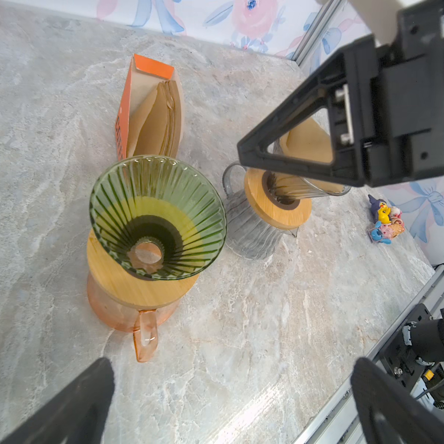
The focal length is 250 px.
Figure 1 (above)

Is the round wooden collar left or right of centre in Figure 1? Left
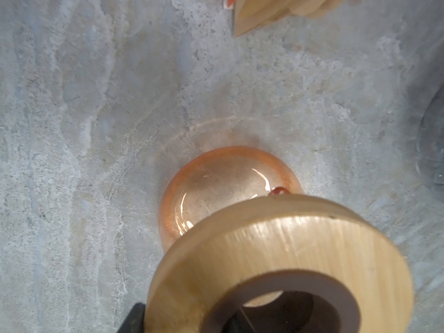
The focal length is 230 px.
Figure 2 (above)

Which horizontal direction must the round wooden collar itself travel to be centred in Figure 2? Left
